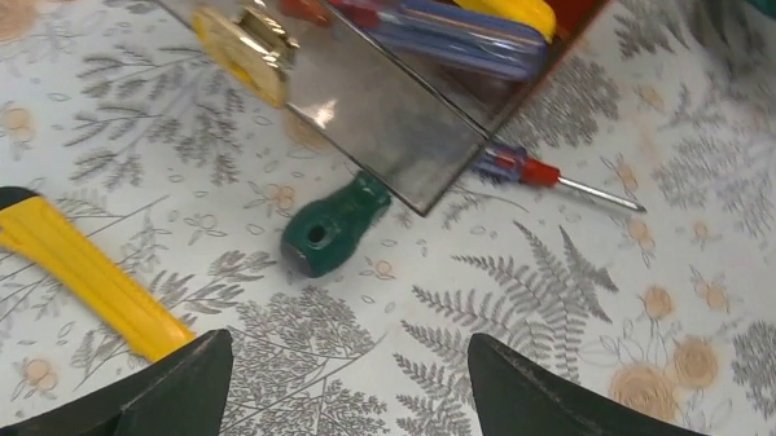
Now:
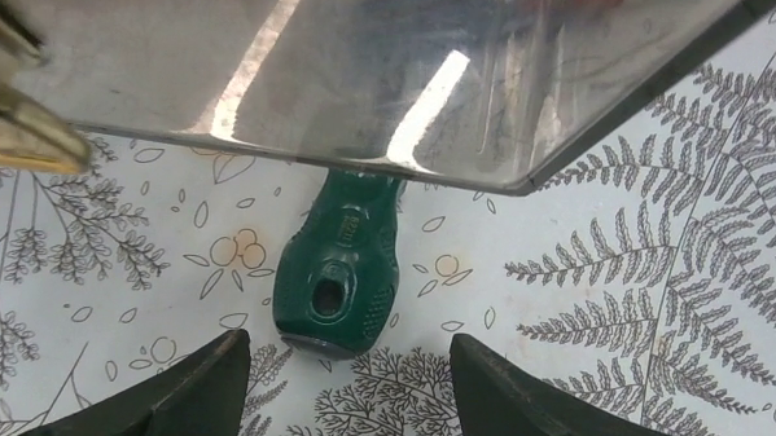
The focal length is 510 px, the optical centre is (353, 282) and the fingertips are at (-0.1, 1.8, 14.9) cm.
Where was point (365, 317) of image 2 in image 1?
[328, 258]
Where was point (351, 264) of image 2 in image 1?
[336, 227]
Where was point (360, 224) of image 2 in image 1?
[352, 211]
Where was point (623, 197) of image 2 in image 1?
[495, 287]
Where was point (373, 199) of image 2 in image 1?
[366, 205]
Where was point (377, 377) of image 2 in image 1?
[313, 302]
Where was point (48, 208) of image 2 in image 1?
[191, 115]
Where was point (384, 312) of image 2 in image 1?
[338, 261]
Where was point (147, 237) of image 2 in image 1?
[235, 160]
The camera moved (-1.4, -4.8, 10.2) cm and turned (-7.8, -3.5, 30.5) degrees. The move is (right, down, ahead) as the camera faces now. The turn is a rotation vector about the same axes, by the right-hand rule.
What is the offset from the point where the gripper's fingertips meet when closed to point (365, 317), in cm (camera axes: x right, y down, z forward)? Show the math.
Match in image 1: (328, 258)
Lens distortion: small
With the camera's turn undone = (328, 258) rotated by (7.8, 3.5, -30.5) degrees = (331, 199)
Shift in y = 199 - 317 = -118 px
Pixels from centre = 199 - 282 = -83 px
Depth = (focal length · move down - pixels from centre · move ahead) / shift = (510 · (-4.8) - (-83) · 10.2) / (-118) = (-2448 - (-846.6)) / (-118) = -1601.4 / (-118) = 13.6 cm
Right of the camera = (x - centre x) · depth / focal length = (365 - 353) · 13.6 / 510 = 0.3 cm
Down from the camera = (y - centre y) · depth / focal length = (317 - 282) · 13.6 / 510 = 0.9 cm
Offset = (right, down, depth) - fingertips = (0.3, 0.9, 13.6) - (-0.1, 1.8, 14.9) = (0.4, -0.9, -1.3) cm
Between the fingers? maybe
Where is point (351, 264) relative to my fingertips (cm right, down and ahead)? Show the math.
Match in image 1: (336, 227)
Lens distortion: small
With the camera's turn undone = (336, 227) rotated by (7.8, 3.5, -30.5) degrees = (321, 167)
Shift in y = 167 - 264 = -97 px
Pixels from centre = 167 - 282 = -115 px
Depth = (focal length · move down - pixels from centre · move ahead) / shift = (510 · (-4.8) - (-115) · 10.2) / (-97) = (-2448 - (-1173)) / (-97) = -1275 / (-97) = 13.1 cm
Right of the camera = (x - centre x) · depth / focal length = (351 - 353) · 13.1 / 510 = -0.1 cm
Down from the camera = (y - centre y) · depth / focal length = (264 - 282) · 13.1 / 510 = -0.5 cm
Offset = (right, down, depth) - fingertips = (-0.1, -0.5, 13.1) - (-0.1, 1.8, 14.9) = (0.0, -2.3, -1.8) cm
Between the fingers? no
